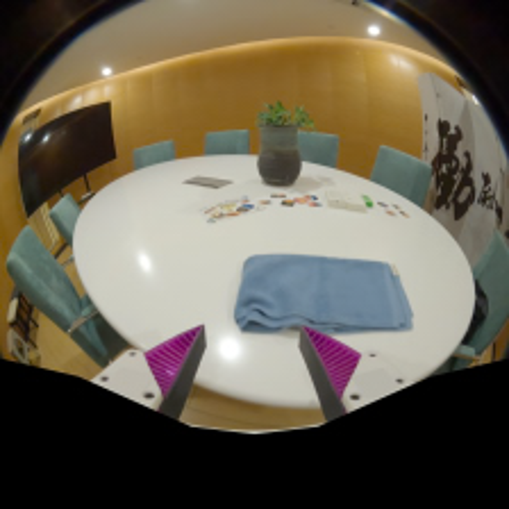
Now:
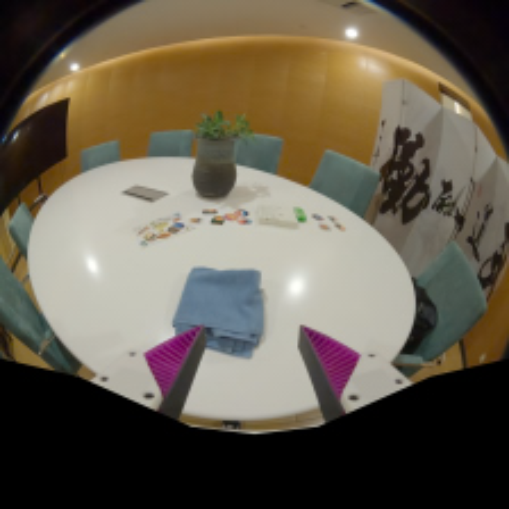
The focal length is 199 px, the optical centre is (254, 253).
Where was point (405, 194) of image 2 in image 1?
[455, 188]
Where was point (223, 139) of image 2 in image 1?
[287, 126]
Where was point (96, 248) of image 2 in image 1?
[157, 226]
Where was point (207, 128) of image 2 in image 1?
[271, 115]
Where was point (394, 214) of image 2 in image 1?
[447, 210]
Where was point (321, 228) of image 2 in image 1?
[388, 214]
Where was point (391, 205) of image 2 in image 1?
[444, 200]
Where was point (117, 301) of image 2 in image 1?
[180, 271]
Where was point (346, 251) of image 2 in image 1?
[413, 234]
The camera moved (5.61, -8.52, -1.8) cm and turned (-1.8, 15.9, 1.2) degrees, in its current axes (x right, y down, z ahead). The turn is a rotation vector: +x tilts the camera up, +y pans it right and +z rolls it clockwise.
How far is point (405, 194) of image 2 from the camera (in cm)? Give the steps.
Match in image 1: (455, 188)
Lens distortion: too large to triangulate
Depth by eye: about 115.4 cm
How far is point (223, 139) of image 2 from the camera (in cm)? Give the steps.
Match in image 1: (287, 126)
Lens distortion: too large to triangulate
Depth by eye: about 69.3 cm
